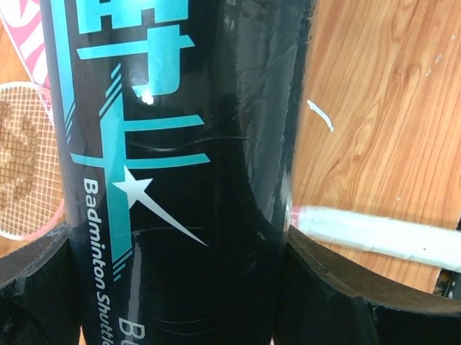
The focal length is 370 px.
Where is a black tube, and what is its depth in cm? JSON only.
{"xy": [176, 44], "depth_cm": 6.4}
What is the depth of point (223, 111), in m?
0.070
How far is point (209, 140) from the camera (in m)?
0.071
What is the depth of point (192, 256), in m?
0.081
